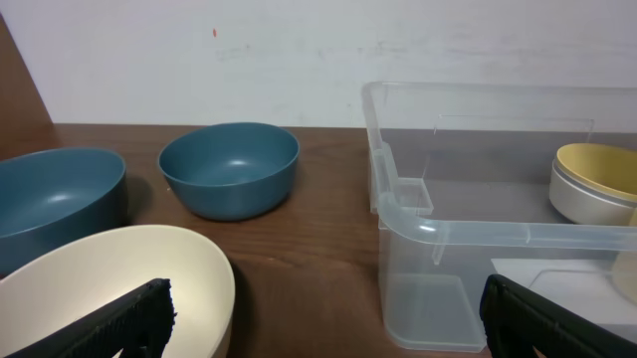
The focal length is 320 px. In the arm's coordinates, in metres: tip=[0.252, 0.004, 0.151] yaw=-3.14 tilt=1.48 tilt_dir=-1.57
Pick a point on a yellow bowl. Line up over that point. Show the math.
Yellow bowl: at (600, 164)
Spot straight below the gripper: below the picture
Error right in the picture ≈ 0.315 m
Error up in the picture ≈ 0.252 m
Picture right, in the arm's axes = (cos(yaw), sin(yaw)) = (cos(-3.14), sin(-3.14)) = (-1.000, -0.002)
Picture up, in the arm's axes = (-sin(yaw), cos(yaw)) = (0.002, -1.000)
Move = error right × picture right + error up × picture up = 0.315 × (-1.000, -0.002) + 0.252 × (0.002, -1.000) = (-0.314, -0.253) m
New position = tip + move = (0.252, 0.004) + (-0.314, -0.253) = (-0.062, -0.249) m
Distance to move = √((-0.314)² + (-0.253)²) = 0.403 m
Lined up before the move (within 0.02 m)? 0.403 ≥ 0.02, so no
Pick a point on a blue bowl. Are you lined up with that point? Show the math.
Blue bowl: at (229, 163)
Spot straight below the gripper: below the picture
Error right in the picture ≈ -0.129 m
Error up in the picture ≈ 0.347 m
Picture right, in the arm's axes = (cos(yaw), sin(yaw)) = (cos(-3.14), sin(-3.14)) = (-1.000, -0.002)
Picture up, in the arm's axes = (-sin(yaw), cos(yaw)) = (0.002, -1.000)
Move = error right × picture right + error up × picture up = -0.129 × (-1.000, -0.002) + 0.347 × (0.002, -1.000) = (0.130, -0.347) m
New position = tip + move = (0.252, 0.004) + (0.130, -0.347) = (0.382, -0.343) m
Distance to move = √(0.130² + (-0.347)²) = 0.371 m
Lined up (within 0.02 m)? 0.371 ≥ 0.02, so no
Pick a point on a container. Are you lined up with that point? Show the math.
Container: at (468, 139)
Spot straight below the gripper: below the picture
Error right in the picture ≈ 0.188 m
Error up in the picture ≈ 0.312 m
Picture right, in the arm's axes = (cos(yaw), sin(yaw)) = (cos(-3.14), sin(-3.14)) = (-1.000, -0.002)
Picture up, in the arm's axes = (-sin(yaw), cos(yaw)) = (0.002, -1.000)
Move = error right × picture right + error up × picture up = 0.188 × (-1.000, -0.002) + 0.312 × (0.002, -1.000) = (-0.187, -0.312) m
New position = tip + move = (0.252, 0.004) + (-0.187, -0.312) = (0.065, -0.308) m
Distance to move = √((-0.187)² + (-0.312)²) = 0.364 m
Lined up (within 0.02 m)? 0.364 ≥ 0.02, so no
